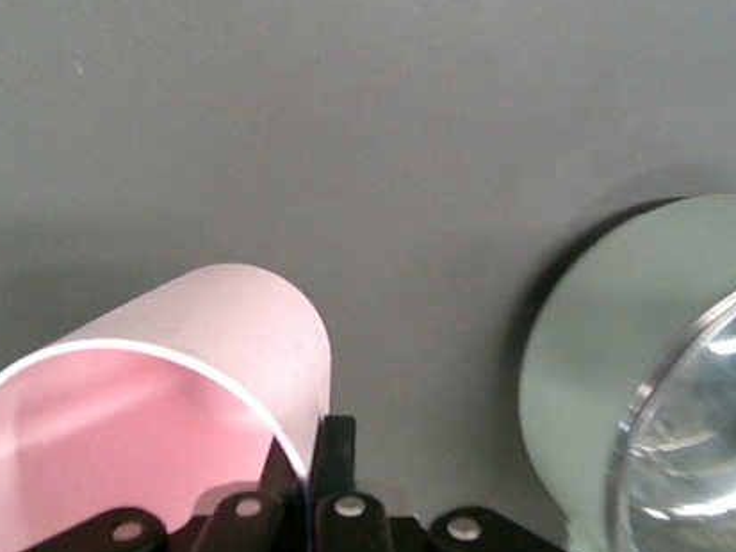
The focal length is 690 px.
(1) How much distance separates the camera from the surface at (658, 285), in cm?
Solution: Its depth is about 36.5 cm.
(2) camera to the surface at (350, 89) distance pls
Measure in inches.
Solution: About 15.4 in.
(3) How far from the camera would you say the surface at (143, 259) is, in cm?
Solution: Roughly 40.1 cm from the viewpoint.
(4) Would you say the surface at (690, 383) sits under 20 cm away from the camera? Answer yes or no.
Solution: No.
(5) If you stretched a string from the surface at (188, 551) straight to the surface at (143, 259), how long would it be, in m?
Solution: About 0.306 m.
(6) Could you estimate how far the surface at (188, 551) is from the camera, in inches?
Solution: Maybe 4.7 in.
